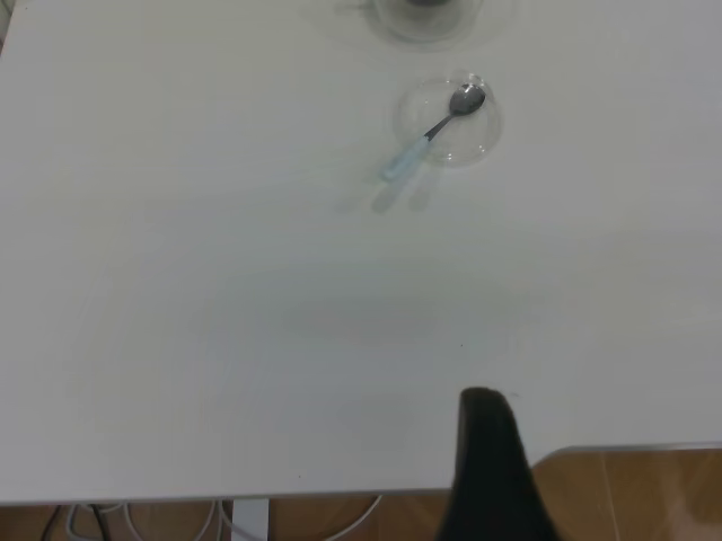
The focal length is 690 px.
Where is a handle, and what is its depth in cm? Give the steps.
Position in the image: (407, 160)
Opposite edges: (383, 179), (429, 143)
Span in the image = √((429 - 383)² + (179 - 143)²) = 58 px
Actual span ≈ 5.0 cm
Depth = focal length × actual span / span in the image = 690 × 5.0 / 58 = 59.5 cm
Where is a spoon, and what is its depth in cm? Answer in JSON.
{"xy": [469, 96], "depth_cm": 58.1}
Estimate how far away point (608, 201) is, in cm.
54.4
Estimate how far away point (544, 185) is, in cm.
55.1
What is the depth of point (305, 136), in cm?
57.0
